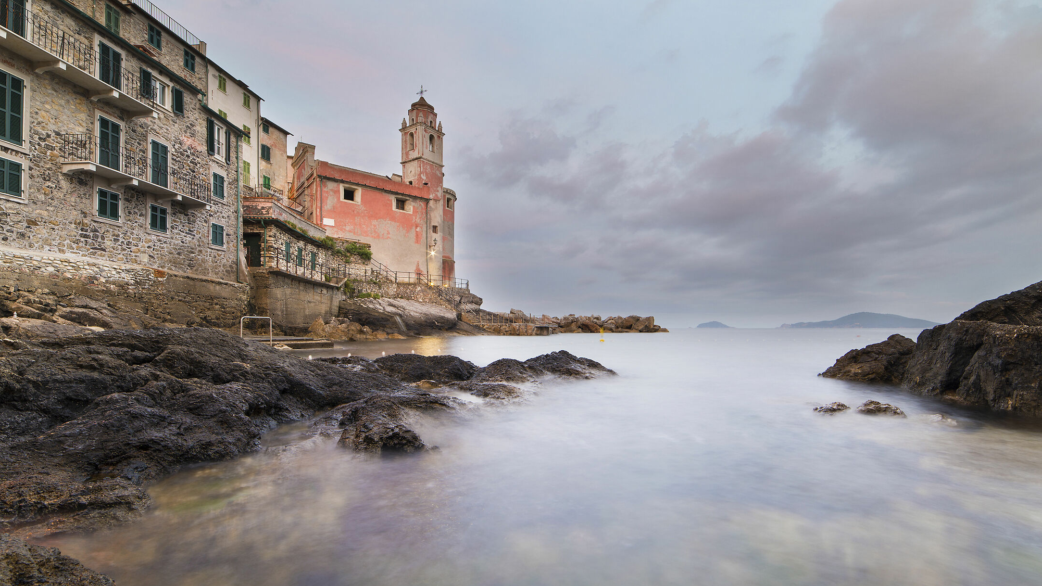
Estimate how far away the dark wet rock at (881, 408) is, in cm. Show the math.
Opposite edges: (857, 409), (904, 412)
True size ≈ 48.9 cm
Apparent size = √((904 − 857)² + (412 − 409)²) = 47 px
Focal length ≈ 450 px
Depth = focal length × true size ÷ apparent size = 450 × 48.9 ÷ 47 = 468.2 cm
